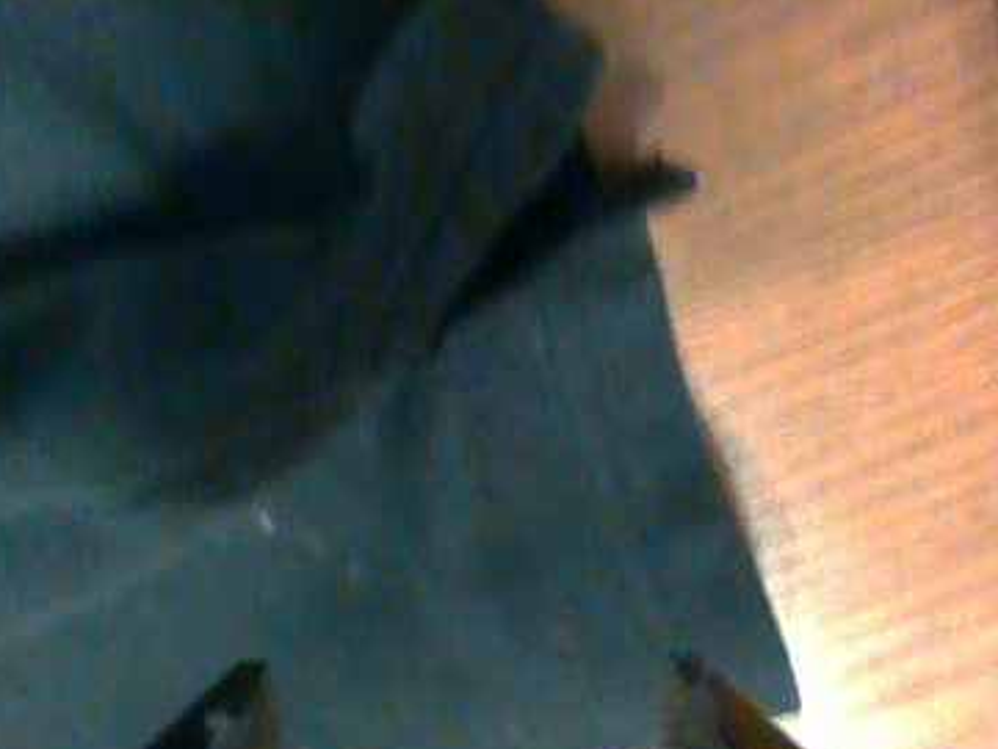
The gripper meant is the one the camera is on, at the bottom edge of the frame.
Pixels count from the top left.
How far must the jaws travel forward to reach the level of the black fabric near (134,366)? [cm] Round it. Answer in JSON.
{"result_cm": 5}
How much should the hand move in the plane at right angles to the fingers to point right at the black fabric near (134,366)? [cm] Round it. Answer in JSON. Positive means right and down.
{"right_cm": -5, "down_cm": -2}
